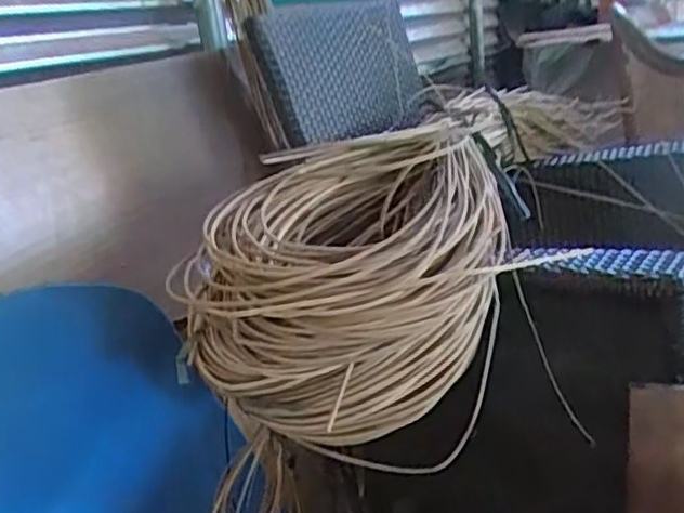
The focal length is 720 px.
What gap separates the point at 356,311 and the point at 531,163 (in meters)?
0.703

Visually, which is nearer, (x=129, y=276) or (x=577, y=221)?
(x=129, y=276)

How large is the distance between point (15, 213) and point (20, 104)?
12.3 cm

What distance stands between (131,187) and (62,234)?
14.7 cm

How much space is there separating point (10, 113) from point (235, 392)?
41.4 centimetres

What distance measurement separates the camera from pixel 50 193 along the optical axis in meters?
0.879

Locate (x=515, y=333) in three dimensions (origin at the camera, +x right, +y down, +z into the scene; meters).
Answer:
(0.198, 0.088, 0.826)

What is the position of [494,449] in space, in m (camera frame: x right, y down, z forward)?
(0.199, 0.252, 0.947)

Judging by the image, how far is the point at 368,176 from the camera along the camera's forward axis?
76.2cm

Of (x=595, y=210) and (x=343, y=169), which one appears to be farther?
(x=595, y=210)

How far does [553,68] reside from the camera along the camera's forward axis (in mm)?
2226

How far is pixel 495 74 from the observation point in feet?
8.429

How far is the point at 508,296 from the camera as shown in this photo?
778 millimetres

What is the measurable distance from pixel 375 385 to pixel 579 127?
3.198 feet

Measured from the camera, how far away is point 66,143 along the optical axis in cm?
85.4

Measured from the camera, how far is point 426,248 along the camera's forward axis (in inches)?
23.78

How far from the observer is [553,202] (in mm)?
1149

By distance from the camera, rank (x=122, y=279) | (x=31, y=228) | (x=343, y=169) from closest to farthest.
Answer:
(x=343, y=169), (x=31, y=228), (x=122, y=279)

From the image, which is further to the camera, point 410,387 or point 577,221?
point 577,221

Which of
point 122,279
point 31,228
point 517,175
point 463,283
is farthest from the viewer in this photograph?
point 517,175

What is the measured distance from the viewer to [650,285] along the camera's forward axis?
697 mm

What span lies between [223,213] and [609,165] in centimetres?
68.3

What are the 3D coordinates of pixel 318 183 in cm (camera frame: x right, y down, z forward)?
(-2.3, -7.3, 72.2)
